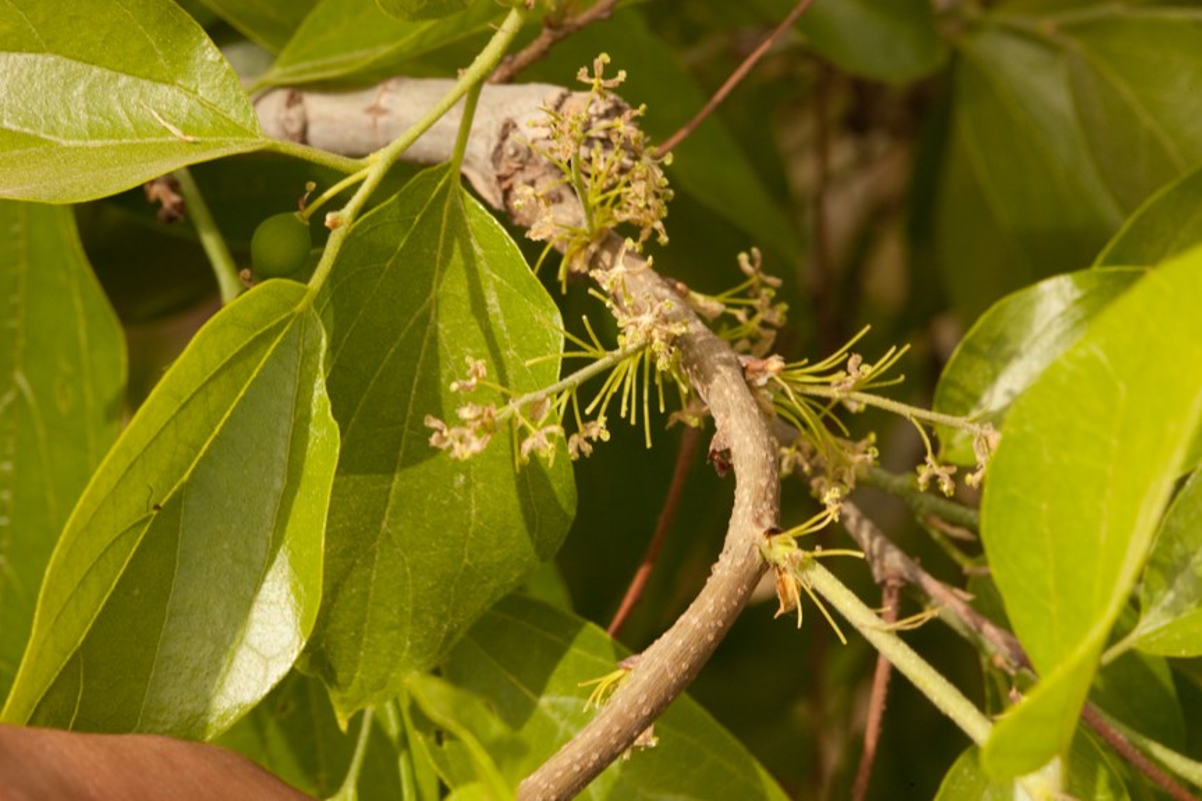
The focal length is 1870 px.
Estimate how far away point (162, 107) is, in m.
0.22
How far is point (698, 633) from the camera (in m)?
0.19
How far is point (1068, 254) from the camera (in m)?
0.34
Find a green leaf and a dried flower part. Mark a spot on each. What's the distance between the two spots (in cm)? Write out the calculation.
Green leaf: at (390, 463), depth ≈ 22.4 cm
Dried flower part: at (594, 174), depth ≈ 22.6 cm
Gap across the image ≈ 4.2 cm
Depth gap = 22.6 - 22.4 = 0.2 cm
Straight-line distance = sqrt(gap across the image^2 + depth gap^2) = sqrt(4.2^2 + 0.2^2) = 4.2 cm
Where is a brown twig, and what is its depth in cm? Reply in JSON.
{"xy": [659, 530], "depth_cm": 26.1}
